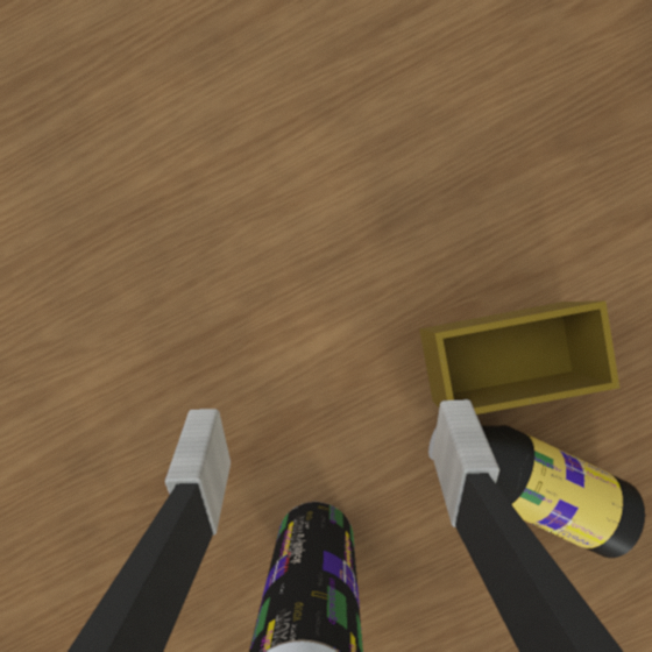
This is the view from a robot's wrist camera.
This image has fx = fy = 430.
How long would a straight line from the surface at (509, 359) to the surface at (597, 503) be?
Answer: 0.097 m
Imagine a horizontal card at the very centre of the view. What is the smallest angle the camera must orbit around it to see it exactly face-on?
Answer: 3 deg
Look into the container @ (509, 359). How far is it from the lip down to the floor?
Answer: 0.043 m
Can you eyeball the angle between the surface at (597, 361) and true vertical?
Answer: 0 deg
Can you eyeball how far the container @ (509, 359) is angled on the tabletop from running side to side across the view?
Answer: 11 deg
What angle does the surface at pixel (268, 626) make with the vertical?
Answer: 0 deg
